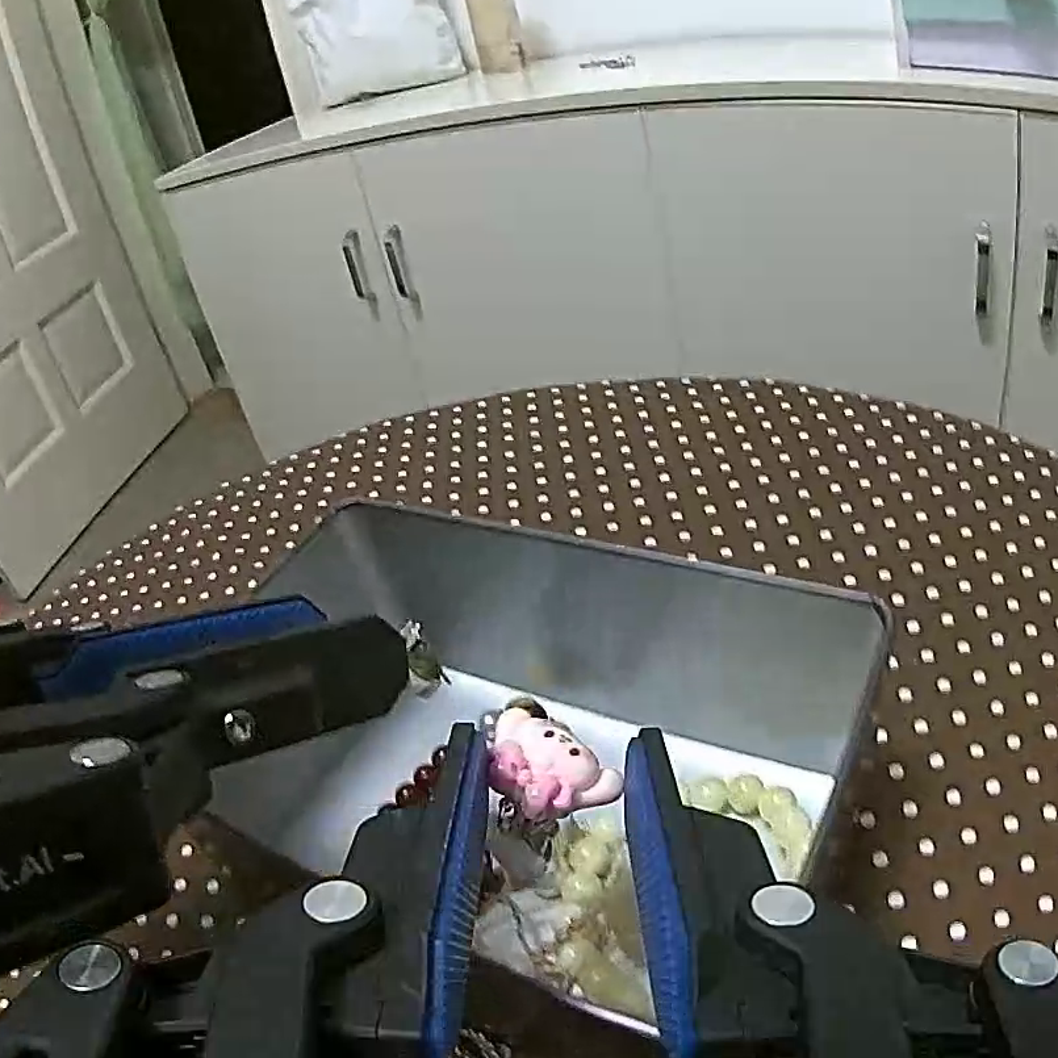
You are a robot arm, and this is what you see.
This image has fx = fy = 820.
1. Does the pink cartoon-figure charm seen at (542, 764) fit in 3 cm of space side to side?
Yes.
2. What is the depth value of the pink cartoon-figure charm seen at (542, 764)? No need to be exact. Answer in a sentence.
In camera coordinates, the pink cartoon-figure charm seen at (542, 764) has a depth of 0.12 m.
